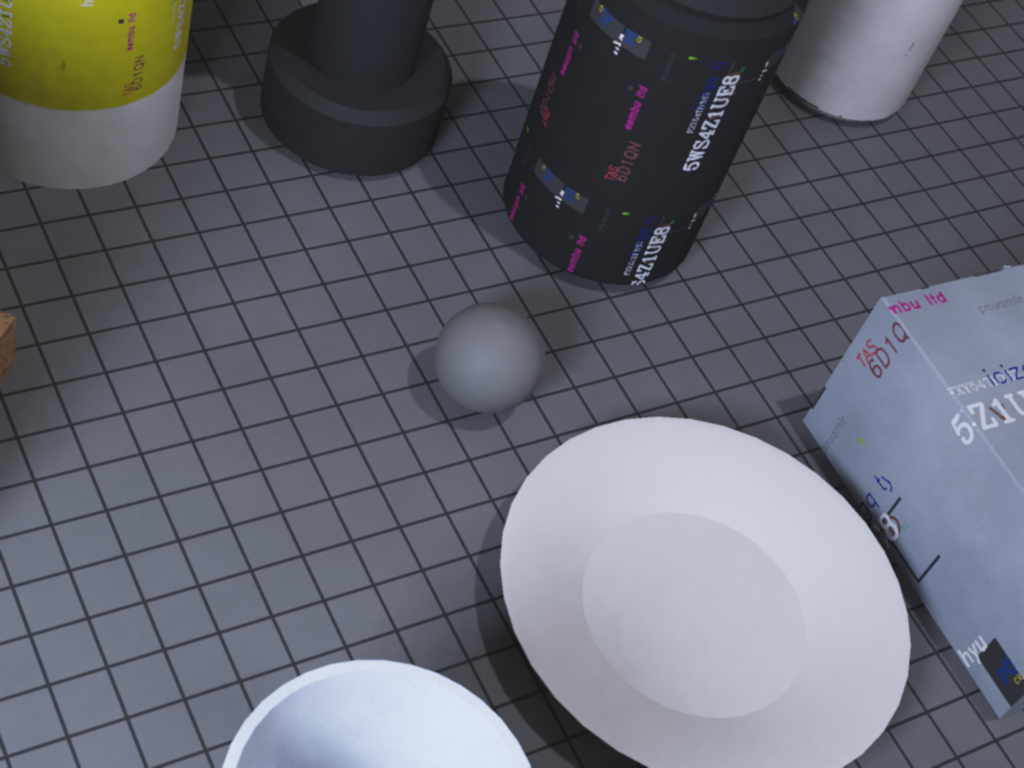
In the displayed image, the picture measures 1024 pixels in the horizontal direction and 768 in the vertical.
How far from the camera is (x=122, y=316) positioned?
0.586m

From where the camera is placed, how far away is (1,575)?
51.1 centimetres

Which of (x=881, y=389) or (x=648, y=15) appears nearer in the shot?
(x=648, y=15)

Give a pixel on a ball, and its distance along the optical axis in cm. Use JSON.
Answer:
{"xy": [489, 358], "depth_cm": 56.9}

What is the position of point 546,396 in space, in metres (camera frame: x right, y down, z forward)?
(0.013, 0.005, 0.611)

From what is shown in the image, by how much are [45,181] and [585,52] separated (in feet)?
0.677

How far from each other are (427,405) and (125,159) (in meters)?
0.149

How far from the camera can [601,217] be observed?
24.42 inches

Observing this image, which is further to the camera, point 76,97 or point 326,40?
point 326,40

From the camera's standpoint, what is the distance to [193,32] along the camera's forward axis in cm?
68.7

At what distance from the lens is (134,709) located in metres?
0.495

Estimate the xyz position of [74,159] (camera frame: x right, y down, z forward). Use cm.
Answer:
(-16.1, -8.3, 60.5)

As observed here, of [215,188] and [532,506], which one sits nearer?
[532,506]

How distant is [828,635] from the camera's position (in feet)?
1.855

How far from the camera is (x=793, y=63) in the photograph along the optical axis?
2.449 ft

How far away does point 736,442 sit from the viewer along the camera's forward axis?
597 mm

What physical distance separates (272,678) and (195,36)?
0.299 m

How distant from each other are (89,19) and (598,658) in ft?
0.899
